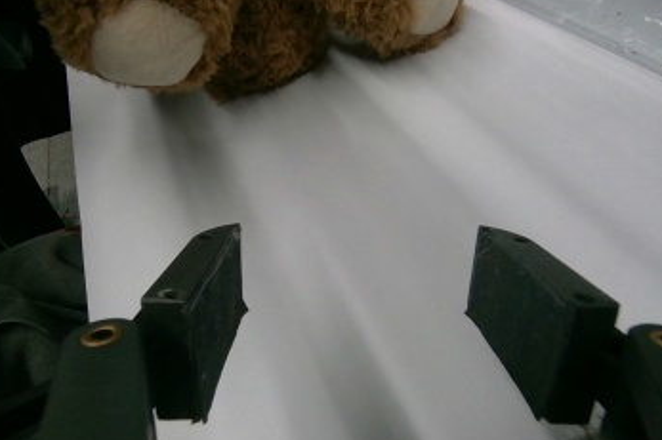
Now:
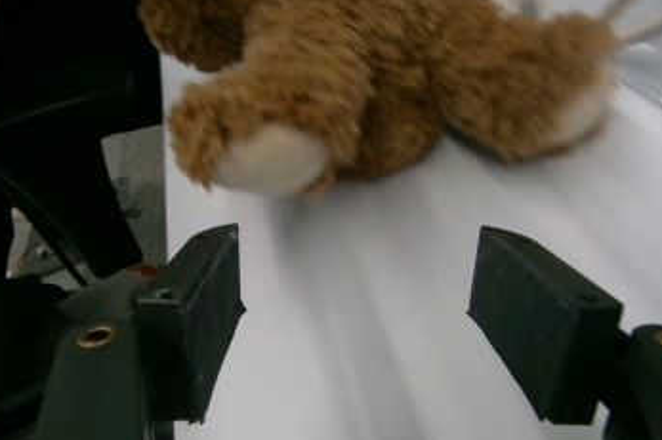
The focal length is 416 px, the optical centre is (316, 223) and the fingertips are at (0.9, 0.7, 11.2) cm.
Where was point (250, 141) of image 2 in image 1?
[120, 12]
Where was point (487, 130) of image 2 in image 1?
[354, 19]
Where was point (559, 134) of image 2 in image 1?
[420, 20]
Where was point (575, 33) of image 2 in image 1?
out of view
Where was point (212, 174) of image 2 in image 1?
[87, 49]
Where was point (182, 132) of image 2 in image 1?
[51, 8]
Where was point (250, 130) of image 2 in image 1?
[118, 1]
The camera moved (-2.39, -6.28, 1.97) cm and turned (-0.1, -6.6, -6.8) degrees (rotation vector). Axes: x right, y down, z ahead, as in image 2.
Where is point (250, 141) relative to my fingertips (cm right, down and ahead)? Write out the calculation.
In image 1: (120, 12)
Lens distortion: small
Without the rotation = (120, 12) rotated by (0.1, 6.6, 6.8) degrees = (200, 2)
Shift in y = 2 − 141 = -139 px
Pixels from centre = 2 − 223 = -221 px
Depth = (focal length × move down − pixels from centre × move ahead) / shift = (416 × (-6.28) − (-221) × 1.97) / (-139) = (-2612.48 − (-435.37)) / (-139) = -2177.11 / (-139) = 15.7 cm
Right of the camera = (x − centre x) × depth / focal length = (250 − 316) × 15.7 / 416 = -2.5 cm
Down from the camera = (y − centre y) × depth / focal length = (141 − 223) × 15.7 / 416 = -3.1 cm
From the fingertips = (right, down, depth) − fingertips = (-2.5, -3.1, 15.7) − (0.9, 0.7, 11.2) = (-3.4, -3.8, 4.5) cm
Is that point where the fingertips would close? no
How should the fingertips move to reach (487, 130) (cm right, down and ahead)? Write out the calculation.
In image 1: (354, 19)
Lens distortion: small
Without the rotation = (354, 19) rotated by (0.1, 6.6, 6.8) degrees = (428, 23)
Shift in y = 23 − 130 = -107 px
Pixels from centre = 23 − 223 = -200 px
Depth = (focal length × move down − pixels from centre × move ahead) / shift = (416 × (-6.28) − (-200) × 1.97) / (-107) = (-2612.48 − (-394)) / (-107) = -2218.48 / (-107) = 20.7 cm
Right of the camera = (x − centre x) × depth / focal length = (487 − 316) × 20.7 / 416 = 8.5 cm
Down from the camera = (y − centre y) × depth / focal length = (130 − 223) × 20.7 / 416 = -4.6 cm
From the fingertips = (right, down, depth) − fingertips = (8.5, -4.6, 20.7) − (0.9, 0.7, 11.2) = (7.6, -5.3, 9.5) cm
Is that point where the fingertips would close? no
